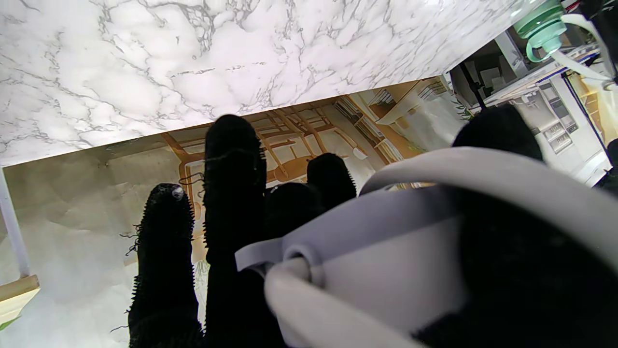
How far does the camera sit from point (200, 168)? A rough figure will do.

approx. 67 centimetres

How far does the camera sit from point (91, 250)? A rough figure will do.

approx. 51 centimetres

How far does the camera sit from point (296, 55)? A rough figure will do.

approx. 37 centimetres

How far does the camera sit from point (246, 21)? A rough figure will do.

approx. 27 centimetres

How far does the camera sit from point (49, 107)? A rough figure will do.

approx. 27 centimetres

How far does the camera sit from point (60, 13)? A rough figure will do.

approx. 19 centimetres

